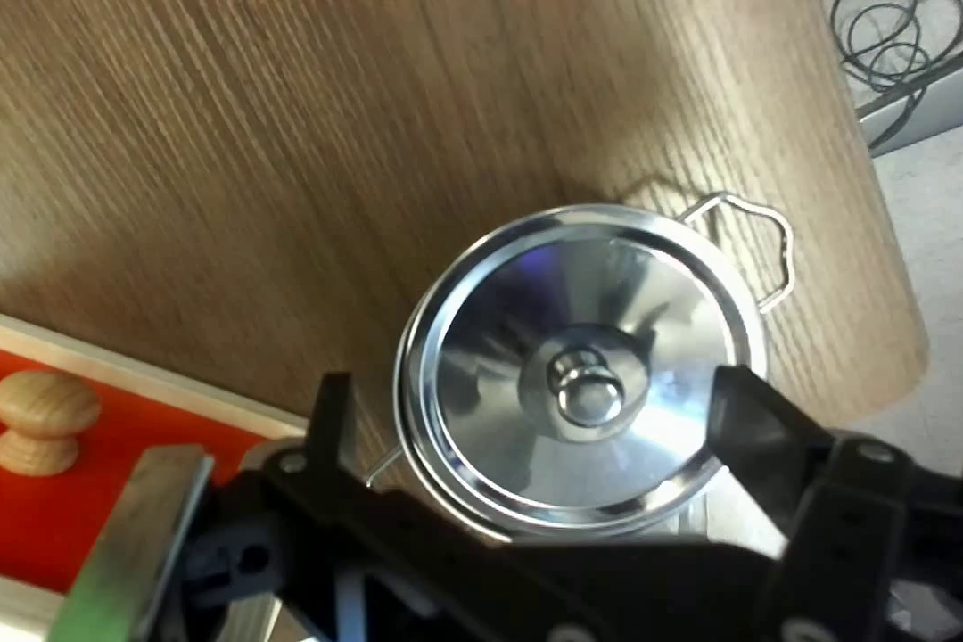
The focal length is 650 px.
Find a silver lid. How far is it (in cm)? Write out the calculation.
Location: (505, 311)
Endpoints: (393, 376), (767, 367)
Span in the image = √((767 − 393)² + (376 − 367)²) = 374 px
Real span ≈ 10.7 cm
Distance = focal length × real span / span in the image = 650 × 10.7 / 374 = 18.6 cm
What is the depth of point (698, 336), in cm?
18.7
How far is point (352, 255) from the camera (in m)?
0.214
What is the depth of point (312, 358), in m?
0.226
